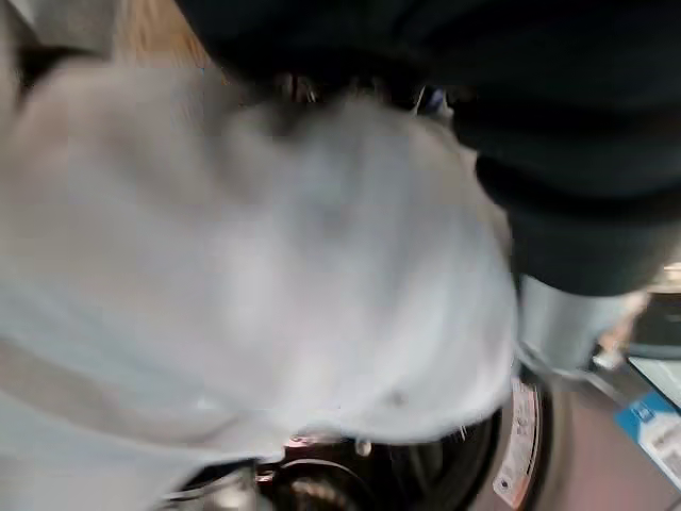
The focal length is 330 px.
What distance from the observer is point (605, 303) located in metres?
0.100

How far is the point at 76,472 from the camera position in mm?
102

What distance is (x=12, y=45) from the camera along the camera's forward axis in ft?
0.359

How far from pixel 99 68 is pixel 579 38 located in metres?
0.131

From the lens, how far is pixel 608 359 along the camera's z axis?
112 millimetres

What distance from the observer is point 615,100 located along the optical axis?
0.080m

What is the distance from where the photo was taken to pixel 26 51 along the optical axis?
108mm

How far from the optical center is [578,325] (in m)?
0.103

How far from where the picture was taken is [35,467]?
0.115m

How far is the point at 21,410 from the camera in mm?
73

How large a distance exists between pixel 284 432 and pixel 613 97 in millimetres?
117

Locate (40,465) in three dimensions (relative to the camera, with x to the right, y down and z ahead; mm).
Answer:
(-98, 61, 106)

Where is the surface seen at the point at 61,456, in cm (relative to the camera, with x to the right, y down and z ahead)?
(-7.0, 4.4, 8.0)

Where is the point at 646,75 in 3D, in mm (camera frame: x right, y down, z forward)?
(66, -44, 73)
